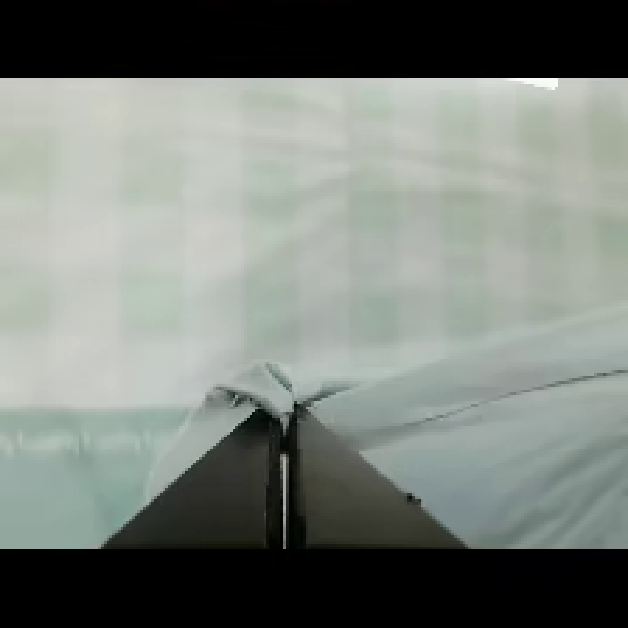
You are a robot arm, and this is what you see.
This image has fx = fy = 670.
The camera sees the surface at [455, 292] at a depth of forty-nine centimetres.
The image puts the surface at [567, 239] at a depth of fifty-four centimetres.
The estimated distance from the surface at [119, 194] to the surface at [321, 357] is sixteen centimetres.
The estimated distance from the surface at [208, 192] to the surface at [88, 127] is eight centimetres.
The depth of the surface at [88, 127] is forty-one centimetres.
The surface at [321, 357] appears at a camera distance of forty-four centimetres.
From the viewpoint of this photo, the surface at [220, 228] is forty-three centimetres away.
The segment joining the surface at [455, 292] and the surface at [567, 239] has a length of twelve centimetres.
